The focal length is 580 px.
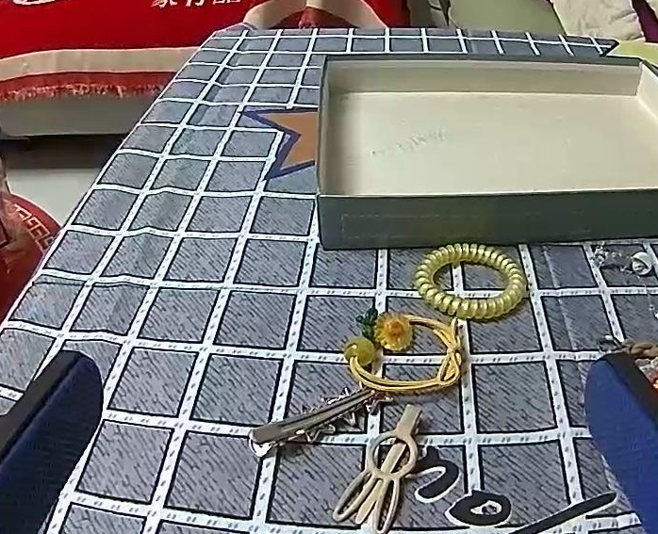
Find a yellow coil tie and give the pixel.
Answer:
(468, 281)

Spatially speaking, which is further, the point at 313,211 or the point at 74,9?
the point at 74,9

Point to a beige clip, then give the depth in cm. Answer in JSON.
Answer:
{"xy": [384, 474], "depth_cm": 21.0}

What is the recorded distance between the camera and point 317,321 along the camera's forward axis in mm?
277

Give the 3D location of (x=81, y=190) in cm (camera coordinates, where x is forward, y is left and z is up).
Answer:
(134.4, 61.4, 17.5)

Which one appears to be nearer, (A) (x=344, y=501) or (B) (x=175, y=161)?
(A) (x=344, y=501)

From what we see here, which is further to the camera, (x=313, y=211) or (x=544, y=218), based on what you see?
(x=313, y=211)

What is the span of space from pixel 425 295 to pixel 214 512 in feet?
0.468

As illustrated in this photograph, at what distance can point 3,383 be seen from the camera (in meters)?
0.244

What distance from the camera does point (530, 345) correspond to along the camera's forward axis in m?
0.258

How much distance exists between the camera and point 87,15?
1.118 m

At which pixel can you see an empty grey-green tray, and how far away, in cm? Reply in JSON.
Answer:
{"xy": [534, 219], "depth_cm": 30.0}

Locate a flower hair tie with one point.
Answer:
[412,353]

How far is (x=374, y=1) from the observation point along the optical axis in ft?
3.291

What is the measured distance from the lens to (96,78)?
1154mm

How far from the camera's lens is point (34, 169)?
141.0cm

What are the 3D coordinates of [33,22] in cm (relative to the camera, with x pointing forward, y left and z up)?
(113.5, 69.3, 54.4)

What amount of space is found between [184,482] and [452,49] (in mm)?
487

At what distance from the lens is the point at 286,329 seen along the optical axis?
0.274 metres

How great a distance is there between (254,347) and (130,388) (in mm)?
60

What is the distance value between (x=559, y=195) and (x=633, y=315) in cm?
7.5

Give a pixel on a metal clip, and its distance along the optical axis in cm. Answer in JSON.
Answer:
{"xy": [313, 419], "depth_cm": 22.6}
